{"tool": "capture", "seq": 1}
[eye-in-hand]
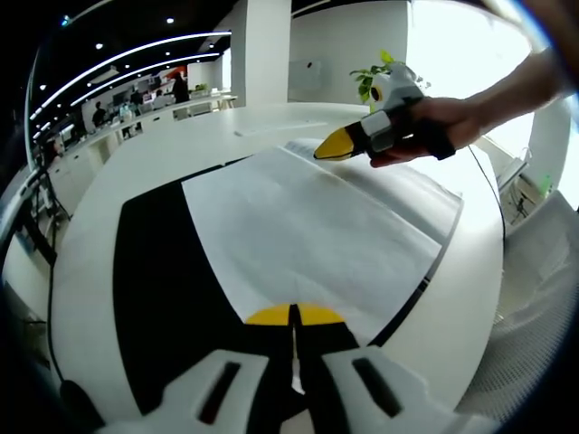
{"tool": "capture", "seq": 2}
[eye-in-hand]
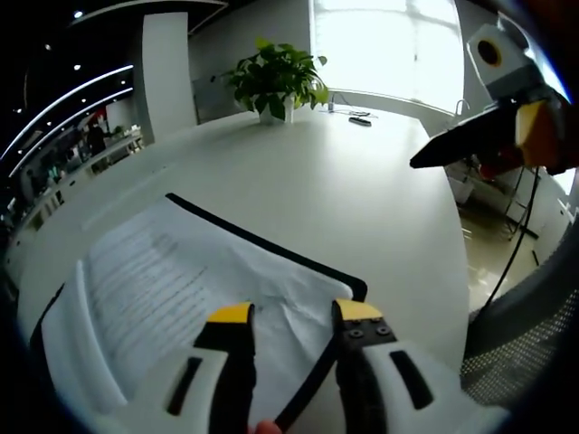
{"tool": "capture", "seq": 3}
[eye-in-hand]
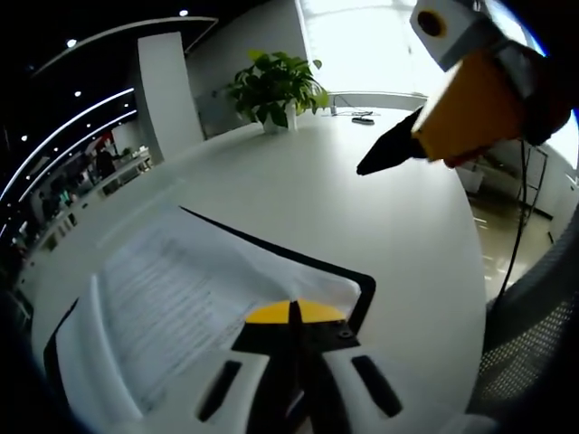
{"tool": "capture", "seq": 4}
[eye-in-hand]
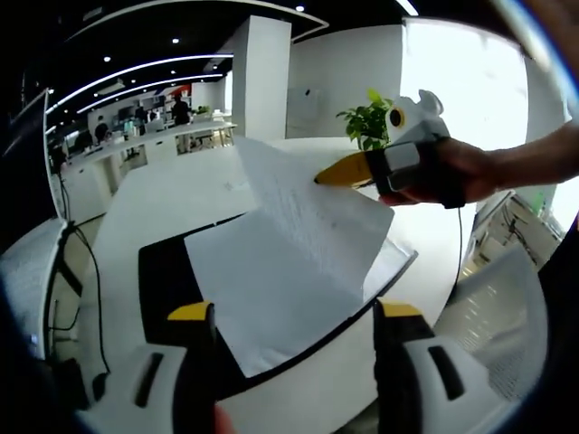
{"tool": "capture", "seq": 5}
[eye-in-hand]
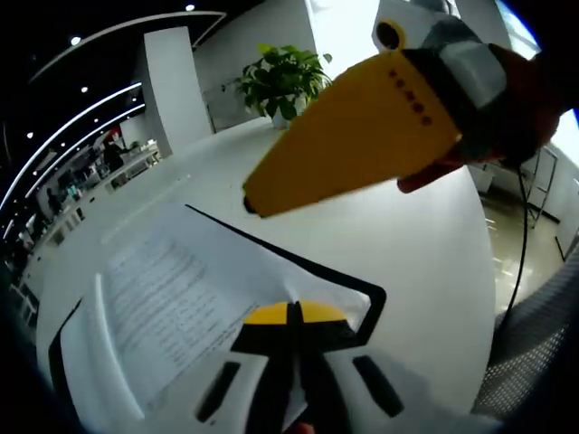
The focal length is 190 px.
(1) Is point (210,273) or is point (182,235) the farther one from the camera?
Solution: point (182,235)
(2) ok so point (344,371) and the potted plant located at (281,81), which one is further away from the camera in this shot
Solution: the potted plant located at (281,81)
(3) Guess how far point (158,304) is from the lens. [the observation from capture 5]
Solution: 126 millimetres
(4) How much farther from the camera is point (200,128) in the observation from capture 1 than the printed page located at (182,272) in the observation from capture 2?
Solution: 389 millimetres
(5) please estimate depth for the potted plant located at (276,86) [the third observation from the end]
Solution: 492 millimetres
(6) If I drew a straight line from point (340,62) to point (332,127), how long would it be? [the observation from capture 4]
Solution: 1183 millimetres
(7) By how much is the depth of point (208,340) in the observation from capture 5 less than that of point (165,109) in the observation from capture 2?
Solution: 1744 millimetres
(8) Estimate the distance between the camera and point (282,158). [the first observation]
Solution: 290 millimetres
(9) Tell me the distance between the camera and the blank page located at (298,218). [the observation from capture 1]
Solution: 190 millimetres
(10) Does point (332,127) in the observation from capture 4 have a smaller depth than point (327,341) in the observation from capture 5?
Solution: no
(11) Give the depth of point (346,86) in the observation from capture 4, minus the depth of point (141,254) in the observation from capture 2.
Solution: 2207 millimetres
